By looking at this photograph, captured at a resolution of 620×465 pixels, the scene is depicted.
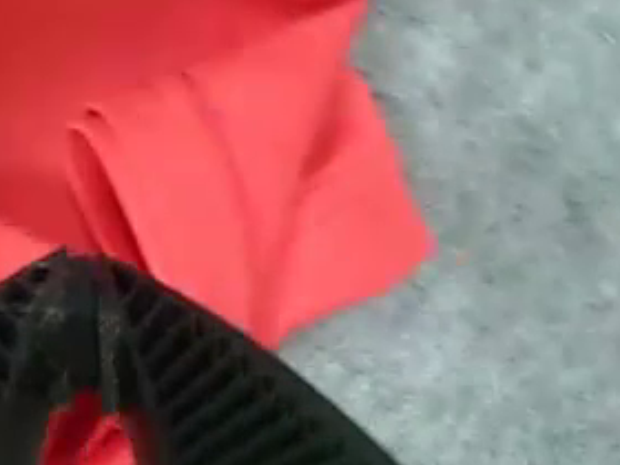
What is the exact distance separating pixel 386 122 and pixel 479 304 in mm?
51

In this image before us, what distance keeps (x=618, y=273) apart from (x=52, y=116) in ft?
0.451

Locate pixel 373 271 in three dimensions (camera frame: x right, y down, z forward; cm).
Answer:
(1.4, 0.9, 23.4)

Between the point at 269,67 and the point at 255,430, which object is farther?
the point at 269,67

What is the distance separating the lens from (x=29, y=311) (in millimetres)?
115

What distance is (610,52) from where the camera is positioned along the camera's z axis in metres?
0.230

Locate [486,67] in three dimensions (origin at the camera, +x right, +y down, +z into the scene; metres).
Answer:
(0.038, -0.036, 0.226)

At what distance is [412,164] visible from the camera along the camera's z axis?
0.232 m

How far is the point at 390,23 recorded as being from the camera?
0.719 ft

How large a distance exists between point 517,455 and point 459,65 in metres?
0.102

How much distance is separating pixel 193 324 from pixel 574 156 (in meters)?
0.145

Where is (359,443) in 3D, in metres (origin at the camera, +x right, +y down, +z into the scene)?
(0.005, 0.020, 0.100)

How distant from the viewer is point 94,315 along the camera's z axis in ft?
0.399

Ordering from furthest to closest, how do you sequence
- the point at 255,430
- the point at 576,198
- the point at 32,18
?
the point at 576,198
the point at 32,18
the point at 255,430

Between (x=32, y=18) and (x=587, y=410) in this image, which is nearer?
(x=32, y=18)

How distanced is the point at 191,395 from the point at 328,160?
12.2 centimetres

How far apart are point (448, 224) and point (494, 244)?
0.040 feet

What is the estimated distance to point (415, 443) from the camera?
10.25 inches

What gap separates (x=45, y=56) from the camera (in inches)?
7.75

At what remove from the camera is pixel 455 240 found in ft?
0.790

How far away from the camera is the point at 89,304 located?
12.2cm

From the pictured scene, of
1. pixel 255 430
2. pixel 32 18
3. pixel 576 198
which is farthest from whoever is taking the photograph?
pixel 576 198
